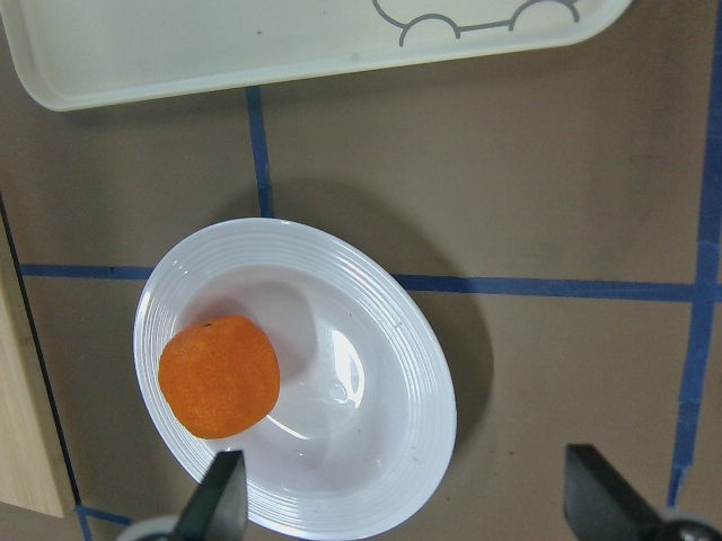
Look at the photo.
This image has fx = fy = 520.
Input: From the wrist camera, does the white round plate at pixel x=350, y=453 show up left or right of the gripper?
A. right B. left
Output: B
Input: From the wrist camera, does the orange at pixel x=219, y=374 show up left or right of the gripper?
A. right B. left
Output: B
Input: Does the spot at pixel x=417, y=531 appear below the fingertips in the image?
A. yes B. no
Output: A
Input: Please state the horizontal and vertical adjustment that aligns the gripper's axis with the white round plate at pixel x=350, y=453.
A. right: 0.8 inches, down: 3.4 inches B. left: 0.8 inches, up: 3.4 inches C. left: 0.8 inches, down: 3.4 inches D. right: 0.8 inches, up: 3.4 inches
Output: C
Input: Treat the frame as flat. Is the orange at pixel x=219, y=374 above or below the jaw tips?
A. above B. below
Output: A
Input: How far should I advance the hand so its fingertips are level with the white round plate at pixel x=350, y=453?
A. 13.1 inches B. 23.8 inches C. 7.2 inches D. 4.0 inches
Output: C
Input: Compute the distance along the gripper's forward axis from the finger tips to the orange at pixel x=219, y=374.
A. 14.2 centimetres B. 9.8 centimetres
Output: A
